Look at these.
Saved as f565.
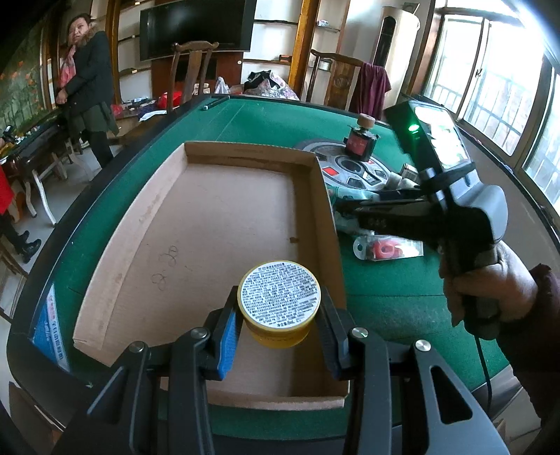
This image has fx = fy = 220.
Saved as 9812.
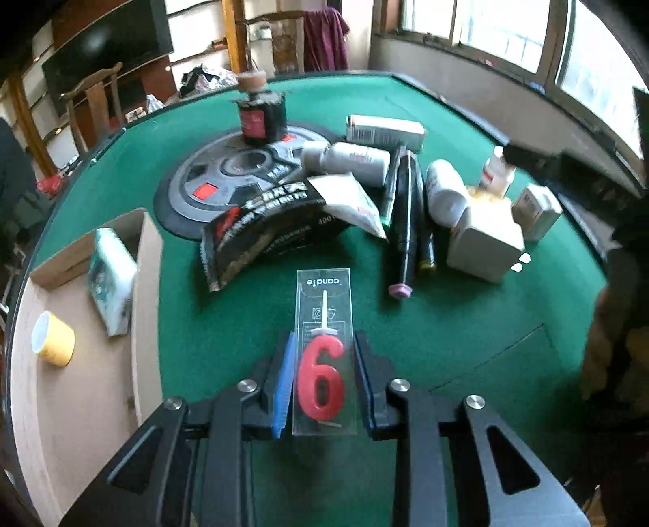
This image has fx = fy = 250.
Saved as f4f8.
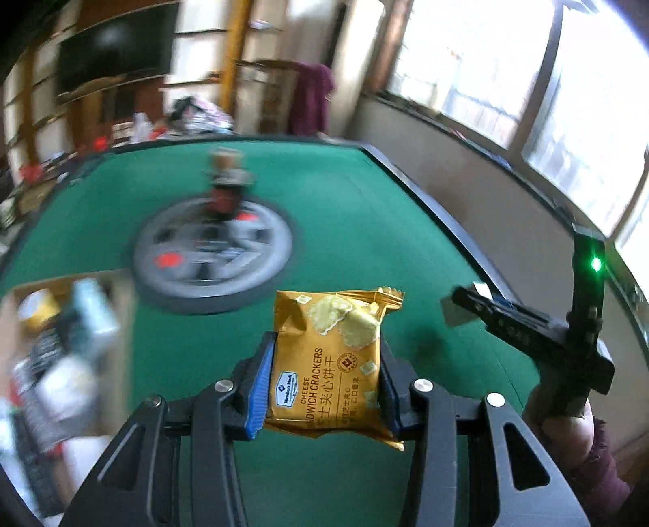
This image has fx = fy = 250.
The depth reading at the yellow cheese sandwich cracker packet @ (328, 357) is 4 inches.
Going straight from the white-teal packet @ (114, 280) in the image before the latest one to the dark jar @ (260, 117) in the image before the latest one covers 9 inches.
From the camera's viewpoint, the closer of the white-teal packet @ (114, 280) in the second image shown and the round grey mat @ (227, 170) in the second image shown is the white-teal packet.
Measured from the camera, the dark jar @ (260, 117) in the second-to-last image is 9 inches away.
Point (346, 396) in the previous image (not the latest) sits 4 inches from the camera.
